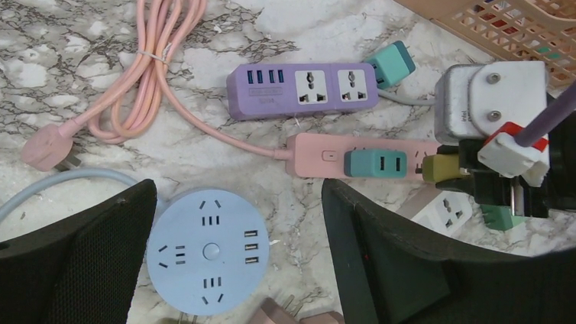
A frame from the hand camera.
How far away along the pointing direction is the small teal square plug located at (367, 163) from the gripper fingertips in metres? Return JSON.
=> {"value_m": 0.099}
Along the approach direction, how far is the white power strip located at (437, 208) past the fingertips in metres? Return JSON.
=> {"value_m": 0.099}
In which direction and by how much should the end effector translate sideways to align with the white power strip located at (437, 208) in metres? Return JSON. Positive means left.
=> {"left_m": -0.214}
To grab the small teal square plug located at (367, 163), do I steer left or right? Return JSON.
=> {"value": "right"}
